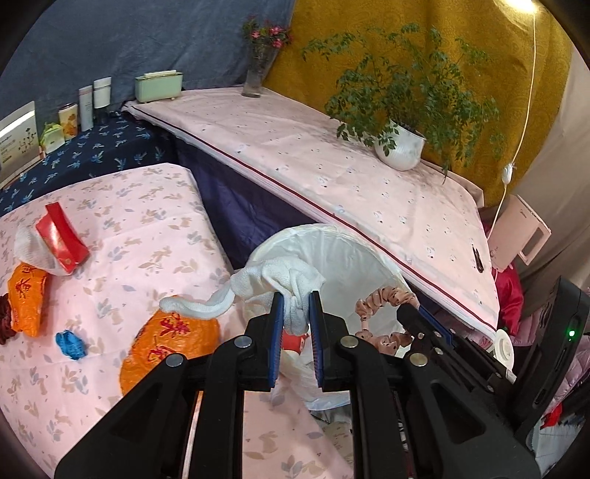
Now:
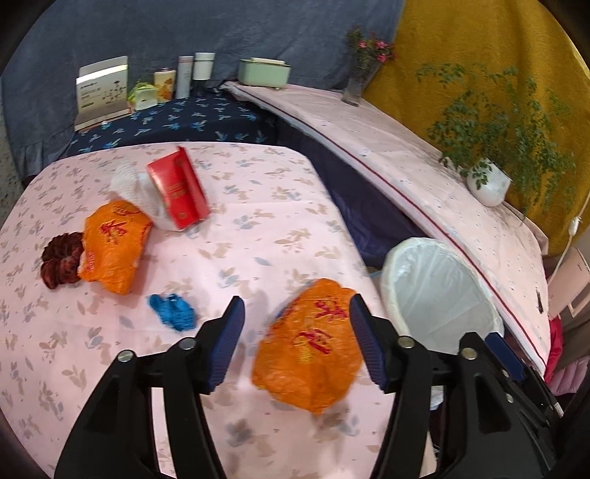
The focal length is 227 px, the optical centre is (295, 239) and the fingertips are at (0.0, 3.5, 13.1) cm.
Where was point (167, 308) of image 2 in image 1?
[63, 342]
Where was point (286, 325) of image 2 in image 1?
[140, 344]
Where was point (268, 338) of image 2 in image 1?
[129, 356]
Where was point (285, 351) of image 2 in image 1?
[142, 367]
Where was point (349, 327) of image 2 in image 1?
[191, 341]
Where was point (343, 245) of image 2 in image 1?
[202, 255]
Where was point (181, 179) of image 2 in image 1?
[60, 230]
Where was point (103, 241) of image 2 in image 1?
[18, 298]
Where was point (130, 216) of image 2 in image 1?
[32, 272]
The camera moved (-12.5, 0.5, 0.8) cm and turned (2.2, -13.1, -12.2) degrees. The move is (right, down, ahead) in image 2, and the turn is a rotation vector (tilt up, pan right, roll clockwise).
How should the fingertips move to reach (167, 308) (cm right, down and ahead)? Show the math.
Same point in image 1: (63, 342)
Lens distortion: too large to triangulate
Depth ≈ 16.9 cm
Right of the camera ≈ -11.3 cm
Down from the camera ≈ 6.0 cm
Offset = (right, down, depth) − fingertips = (-11.3, 6.0, 16.9) − (0.0, 3.5, 13.1) = (-11.3, 2.5, 3.8) cm
If I closed now, would that point be between the fingertips? no
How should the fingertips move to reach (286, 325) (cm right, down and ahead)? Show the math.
Same point in image 1: (140, 344)
Lens distortion: too large to triangulate
Depth ≈ 19.1 cm
Right of the camera ≈ -0.8 cm
Down from the camera ≈ 7.6 cm
Offset = (right, down, depth) − fingertips = (-0.8, 7.6, 19.1) − (0.0, 3.5, 13.1) = (-0.8, 4.1, 6.0) cm
If I closed now, would that point be between the fingertips? no
